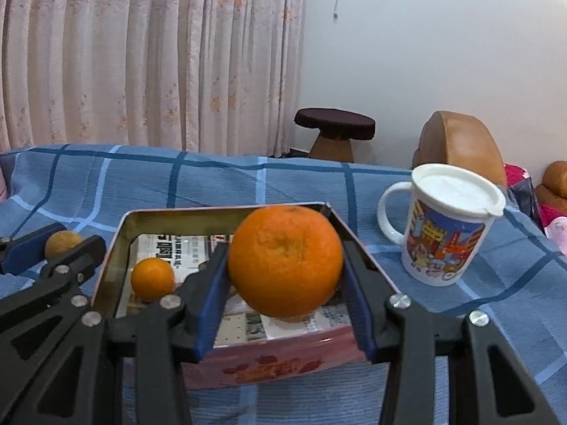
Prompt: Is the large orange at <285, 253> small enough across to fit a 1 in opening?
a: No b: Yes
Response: a

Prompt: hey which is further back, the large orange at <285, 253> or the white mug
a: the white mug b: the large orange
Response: a

